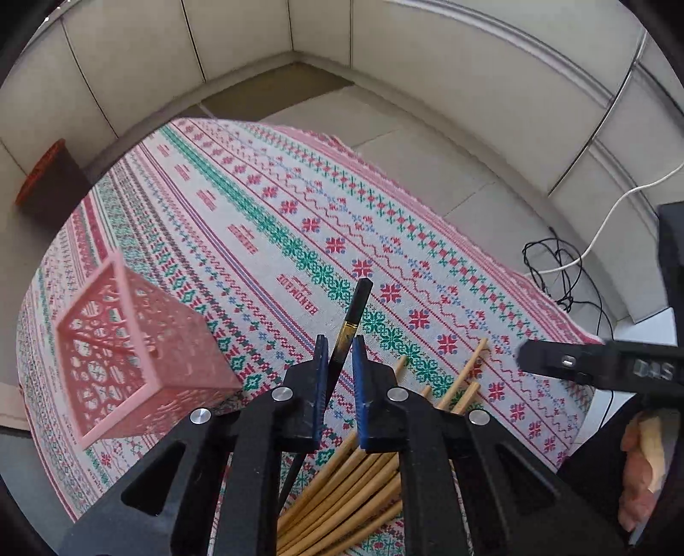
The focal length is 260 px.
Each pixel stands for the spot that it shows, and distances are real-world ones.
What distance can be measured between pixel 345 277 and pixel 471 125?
64.1 cm

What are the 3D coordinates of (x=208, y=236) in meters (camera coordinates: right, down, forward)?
(-0.129, -0.041, 0.229)

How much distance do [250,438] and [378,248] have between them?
18.9cm

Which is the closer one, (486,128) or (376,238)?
(376,238)

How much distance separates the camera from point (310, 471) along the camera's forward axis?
0.153 m

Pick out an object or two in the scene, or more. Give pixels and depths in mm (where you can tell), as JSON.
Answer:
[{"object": "patterned tablecloth", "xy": [265, 223], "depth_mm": 235}, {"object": "pink perforated holder", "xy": [128, 350]}, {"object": "gold band", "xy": [348, 331]}]

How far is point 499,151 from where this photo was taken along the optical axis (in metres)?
0.542

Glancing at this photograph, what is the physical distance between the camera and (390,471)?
0.146 m

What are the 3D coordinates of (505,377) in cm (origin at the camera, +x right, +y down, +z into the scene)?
(13.7, 8.2, 17.9)

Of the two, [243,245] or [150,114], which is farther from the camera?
[150,114]

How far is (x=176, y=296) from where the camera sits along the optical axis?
0.673 feet

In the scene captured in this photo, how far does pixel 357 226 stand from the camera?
233 millimetres

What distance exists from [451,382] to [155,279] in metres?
0.281

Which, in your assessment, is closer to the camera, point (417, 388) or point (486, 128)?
point (417, 388)

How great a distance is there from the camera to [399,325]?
0.651 feet

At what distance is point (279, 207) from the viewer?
0.242 meters

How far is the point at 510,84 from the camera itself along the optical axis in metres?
0.379

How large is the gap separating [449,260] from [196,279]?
22.8 cm
